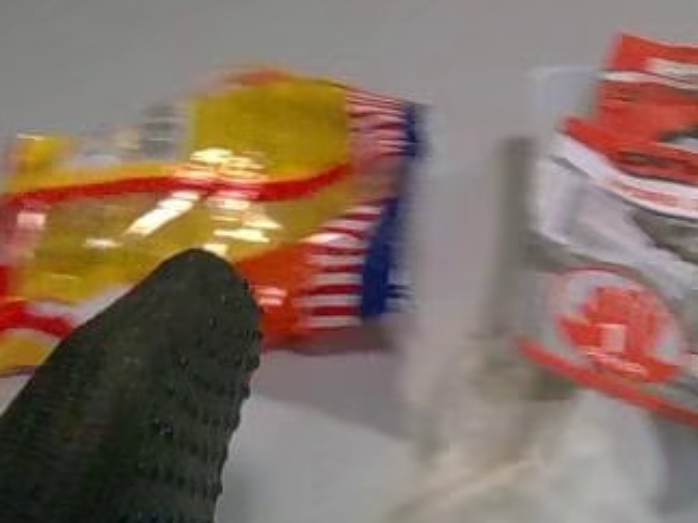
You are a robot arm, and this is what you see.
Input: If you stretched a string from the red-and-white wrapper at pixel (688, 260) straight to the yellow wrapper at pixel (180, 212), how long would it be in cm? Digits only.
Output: 13.0
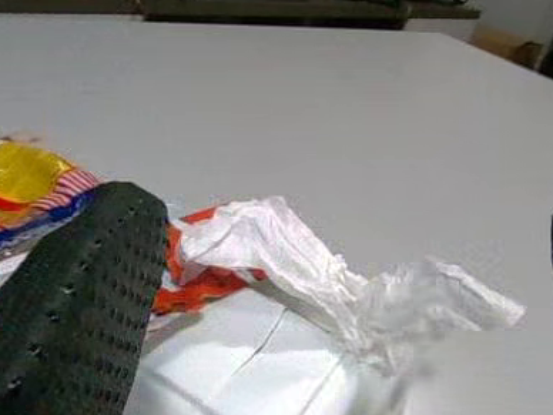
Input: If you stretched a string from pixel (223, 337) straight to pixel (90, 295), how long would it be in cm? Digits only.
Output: 15.7
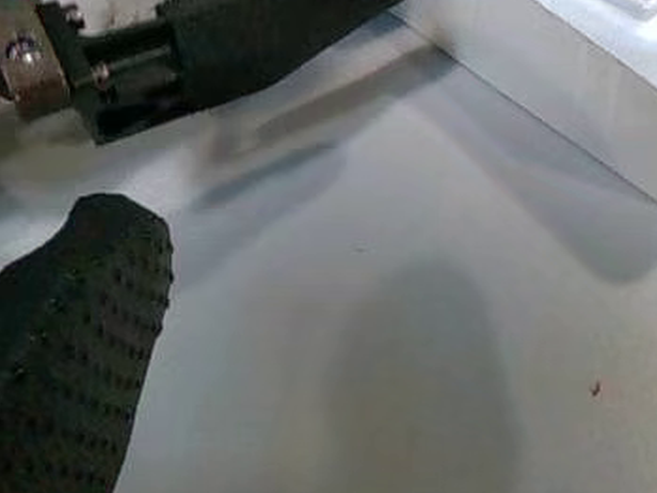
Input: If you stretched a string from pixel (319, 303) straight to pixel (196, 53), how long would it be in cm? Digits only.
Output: 5.3
